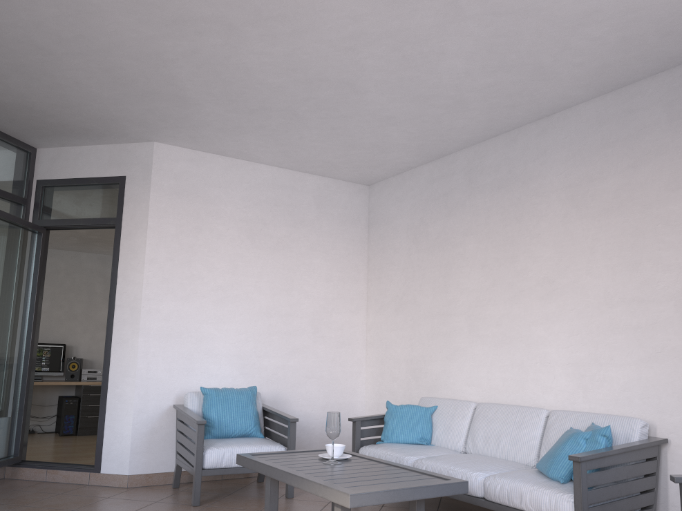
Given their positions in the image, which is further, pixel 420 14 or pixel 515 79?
pixel 515 79

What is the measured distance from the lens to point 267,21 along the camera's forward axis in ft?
11.2

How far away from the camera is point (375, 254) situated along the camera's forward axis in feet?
20.8

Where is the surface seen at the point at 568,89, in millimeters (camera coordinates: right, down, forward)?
(1540, -1126, 4153)

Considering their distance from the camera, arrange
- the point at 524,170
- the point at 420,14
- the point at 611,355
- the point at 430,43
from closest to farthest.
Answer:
the point at 420,14 < the point at 430,43 < the point at 611,355 < the point at 524,170

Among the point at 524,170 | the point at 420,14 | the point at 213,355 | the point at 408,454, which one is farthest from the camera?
the point at 213,355

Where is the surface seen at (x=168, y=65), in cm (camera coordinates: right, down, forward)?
(-111, -123, 395)

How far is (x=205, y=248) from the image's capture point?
5504 millimetres

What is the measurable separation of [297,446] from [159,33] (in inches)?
150

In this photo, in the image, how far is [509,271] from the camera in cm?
477

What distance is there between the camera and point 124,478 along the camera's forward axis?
16.1 ft

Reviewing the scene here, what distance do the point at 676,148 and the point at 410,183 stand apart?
260 centimetres

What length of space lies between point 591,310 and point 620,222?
2.01 feet

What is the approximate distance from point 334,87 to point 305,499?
10.0 feet

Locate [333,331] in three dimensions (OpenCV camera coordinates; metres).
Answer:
(-0.08, 0.76, 6.10)

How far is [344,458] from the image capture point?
3614 mm

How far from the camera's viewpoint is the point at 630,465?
3.36 meters

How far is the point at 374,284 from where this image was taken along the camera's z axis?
629cm

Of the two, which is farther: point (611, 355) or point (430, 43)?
point (611, 355)

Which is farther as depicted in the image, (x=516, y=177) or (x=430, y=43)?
(x=516, y=177)

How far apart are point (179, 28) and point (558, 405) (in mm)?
3458

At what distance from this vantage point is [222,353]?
546 cm

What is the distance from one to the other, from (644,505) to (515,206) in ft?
7.48
